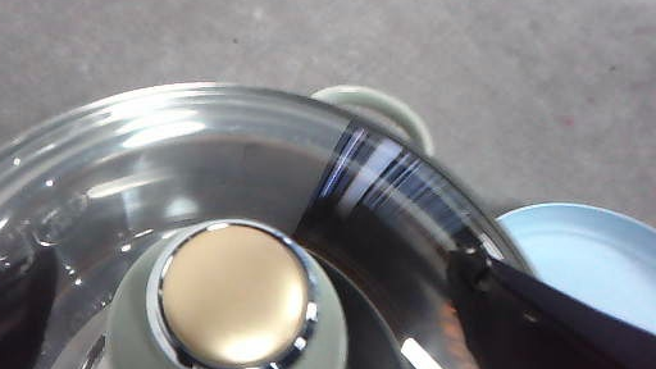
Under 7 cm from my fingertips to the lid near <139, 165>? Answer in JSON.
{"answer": false}
